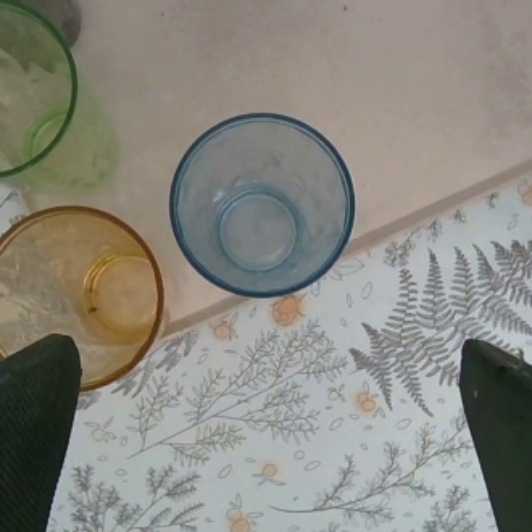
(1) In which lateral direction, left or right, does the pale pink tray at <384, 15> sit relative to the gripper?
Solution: right
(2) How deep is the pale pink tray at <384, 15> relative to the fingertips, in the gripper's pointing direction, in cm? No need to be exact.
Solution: 33 centimeters
